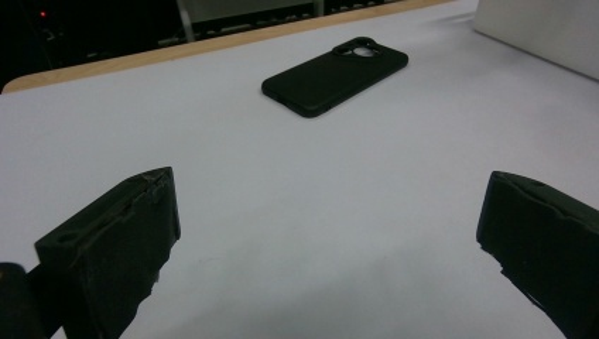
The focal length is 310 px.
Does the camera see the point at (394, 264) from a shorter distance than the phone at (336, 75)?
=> yep
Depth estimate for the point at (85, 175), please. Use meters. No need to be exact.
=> 0.23m
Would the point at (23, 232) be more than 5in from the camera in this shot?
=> yep
